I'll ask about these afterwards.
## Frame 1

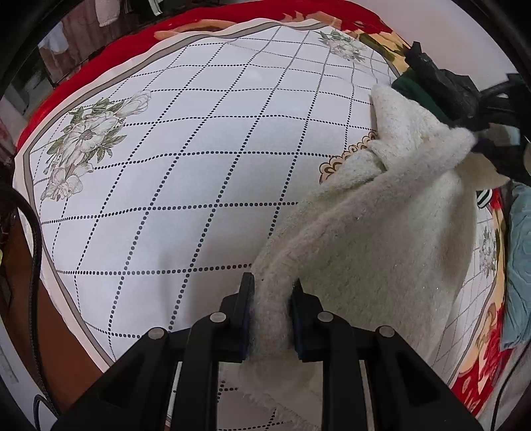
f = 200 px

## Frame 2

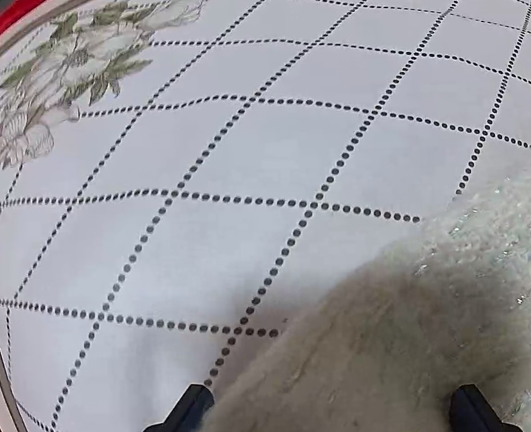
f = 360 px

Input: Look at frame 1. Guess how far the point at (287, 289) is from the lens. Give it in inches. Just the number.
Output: 3.9
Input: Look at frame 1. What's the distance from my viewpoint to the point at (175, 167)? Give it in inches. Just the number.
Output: 7.0
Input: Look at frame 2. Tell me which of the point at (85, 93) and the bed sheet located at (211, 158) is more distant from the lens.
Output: point at (85, 93)
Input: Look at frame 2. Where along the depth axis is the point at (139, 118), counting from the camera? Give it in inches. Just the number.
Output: 6.9
